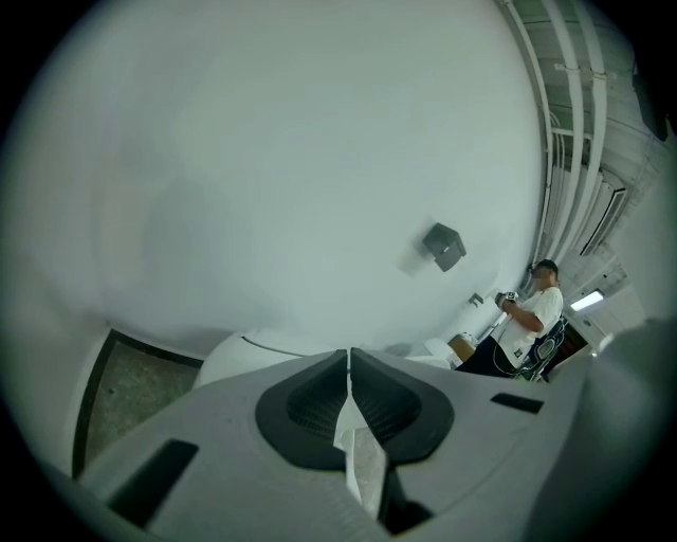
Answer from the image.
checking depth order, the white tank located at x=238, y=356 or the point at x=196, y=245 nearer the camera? the white tank located at x=238, y=356
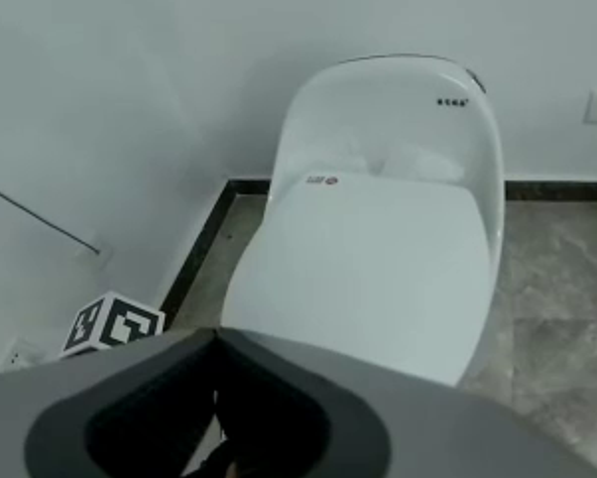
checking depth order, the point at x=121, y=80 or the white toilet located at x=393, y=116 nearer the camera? the white toilet located at x=393, y=116
